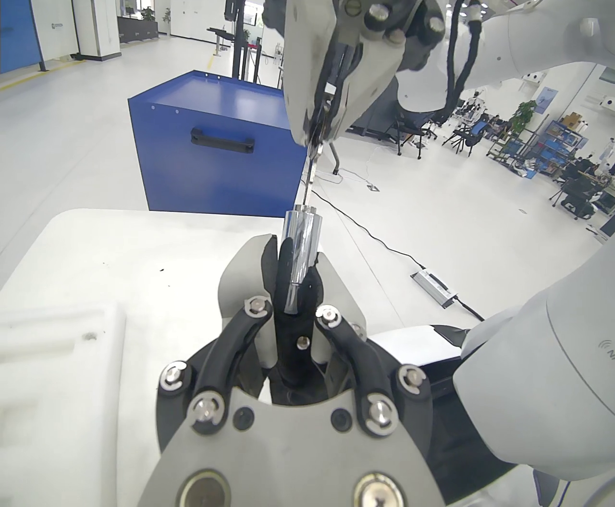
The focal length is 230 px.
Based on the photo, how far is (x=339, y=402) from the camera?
0.06 metres

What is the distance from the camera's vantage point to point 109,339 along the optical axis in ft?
0.94

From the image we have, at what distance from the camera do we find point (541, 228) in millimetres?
3158

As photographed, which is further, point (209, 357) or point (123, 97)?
point (123, 97)

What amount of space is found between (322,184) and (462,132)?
17.425 ft

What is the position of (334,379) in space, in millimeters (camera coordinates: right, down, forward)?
(15, 45, 83)

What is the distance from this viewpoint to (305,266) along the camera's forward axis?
11.2 cm

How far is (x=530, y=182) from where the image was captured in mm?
5214

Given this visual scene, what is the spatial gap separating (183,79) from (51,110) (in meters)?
2.79

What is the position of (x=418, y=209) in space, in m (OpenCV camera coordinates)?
(1.358, -0.528, 2.484)

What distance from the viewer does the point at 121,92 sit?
9.578 ft

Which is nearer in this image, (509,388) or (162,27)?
(509,388)

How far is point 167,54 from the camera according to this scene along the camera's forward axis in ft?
15.70

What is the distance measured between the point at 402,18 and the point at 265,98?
2.801ft

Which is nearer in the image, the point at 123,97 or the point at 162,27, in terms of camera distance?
the point at 123,97

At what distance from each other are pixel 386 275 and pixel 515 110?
7.29 metres

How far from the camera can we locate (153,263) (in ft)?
1.44

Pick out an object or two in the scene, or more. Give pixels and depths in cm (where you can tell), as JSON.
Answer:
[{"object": "key", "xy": [309, 184]}, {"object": "lock", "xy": [303, 234], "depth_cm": 11.2}]
